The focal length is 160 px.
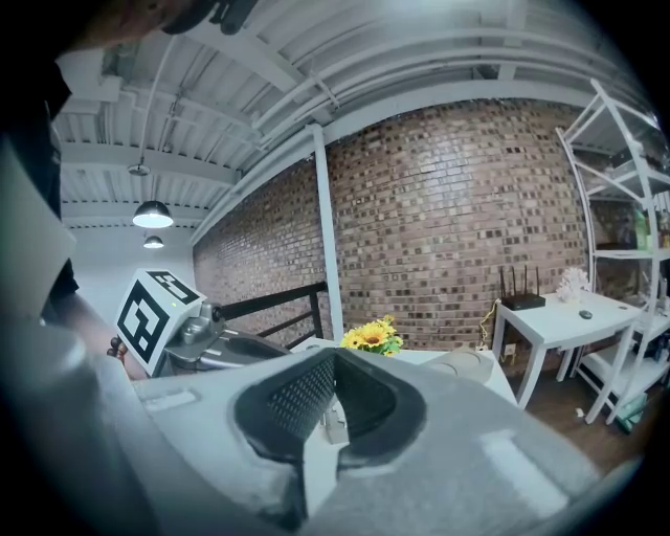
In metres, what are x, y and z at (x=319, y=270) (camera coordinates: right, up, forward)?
(-0.157, -0.031, 1.512)

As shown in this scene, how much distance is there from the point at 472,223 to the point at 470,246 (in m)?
0.16

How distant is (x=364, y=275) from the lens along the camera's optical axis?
50.35 inches

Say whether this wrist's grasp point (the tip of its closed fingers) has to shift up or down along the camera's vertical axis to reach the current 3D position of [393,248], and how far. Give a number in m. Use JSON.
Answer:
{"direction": "up", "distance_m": 0.195}

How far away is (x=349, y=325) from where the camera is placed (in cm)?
138.4

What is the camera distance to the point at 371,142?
1141 mm

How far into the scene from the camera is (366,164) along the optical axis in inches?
46.66

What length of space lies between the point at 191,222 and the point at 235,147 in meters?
3.14

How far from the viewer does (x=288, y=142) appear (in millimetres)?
1387

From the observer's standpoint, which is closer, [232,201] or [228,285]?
[232,201]

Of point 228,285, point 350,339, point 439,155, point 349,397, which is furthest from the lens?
point 228,285

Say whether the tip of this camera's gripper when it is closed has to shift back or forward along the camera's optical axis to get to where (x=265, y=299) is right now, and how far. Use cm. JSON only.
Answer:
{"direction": "forward", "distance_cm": 82.7}

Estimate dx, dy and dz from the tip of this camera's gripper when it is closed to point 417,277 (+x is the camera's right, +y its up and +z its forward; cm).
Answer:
(59.7, -2.4, 97.1)

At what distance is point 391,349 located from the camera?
406mm

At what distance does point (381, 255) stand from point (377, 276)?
6.65 inches

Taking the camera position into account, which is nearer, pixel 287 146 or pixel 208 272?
pixel 287 146

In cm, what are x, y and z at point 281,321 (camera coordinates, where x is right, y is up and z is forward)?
(-69.0, -68.4, 186.8)

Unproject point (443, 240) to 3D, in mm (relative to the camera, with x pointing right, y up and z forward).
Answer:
(742, 188, 967)

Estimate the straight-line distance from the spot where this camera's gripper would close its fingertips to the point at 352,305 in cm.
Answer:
128.8

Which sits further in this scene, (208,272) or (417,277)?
(208,272)

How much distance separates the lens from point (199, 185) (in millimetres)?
2156

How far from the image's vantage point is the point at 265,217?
186.8 cm

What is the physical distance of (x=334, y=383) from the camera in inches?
3.89

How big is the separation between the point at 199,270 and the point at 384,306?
473.1 centimetres

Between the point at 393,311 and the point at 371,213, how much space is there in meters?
0.80

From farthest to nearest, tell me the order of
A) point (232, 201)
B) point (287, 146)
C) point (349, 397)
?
point (232, 201) → point (287, 146) → point (349, 397)

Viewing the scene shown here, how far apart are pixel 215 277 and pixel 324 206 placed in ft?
10.10
